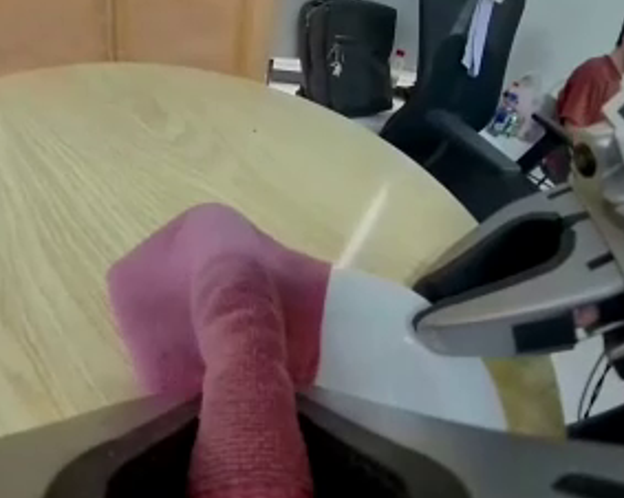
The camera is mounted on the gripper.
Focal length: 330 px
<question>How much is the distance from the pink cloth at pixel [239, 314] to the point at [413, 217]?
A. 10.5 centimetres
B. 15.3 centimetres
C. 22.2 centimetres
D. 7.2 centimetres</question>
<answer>C. 22.2 centimetres</answer>
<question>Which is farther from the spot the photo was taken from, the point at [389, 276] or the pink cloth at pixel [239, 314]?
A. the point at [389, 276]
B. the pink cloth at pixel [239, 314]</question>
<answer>A. the point at [389, 276]</answer>
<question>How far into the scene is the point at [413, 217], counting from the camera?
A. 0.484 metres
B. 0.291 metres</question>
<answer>B. 0.291 metres</answer>
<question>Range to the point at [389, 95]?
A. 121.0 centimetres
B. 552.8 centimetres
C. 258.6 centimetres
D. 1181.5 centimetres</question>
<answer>A. 121.0 centimetres</answer>
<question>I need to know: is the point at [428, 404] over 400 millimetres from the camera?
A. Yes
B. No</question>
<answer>B. No</answer>
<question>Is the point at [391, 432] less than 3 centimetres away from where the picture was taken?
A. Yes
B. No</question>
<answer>B. No</answer>
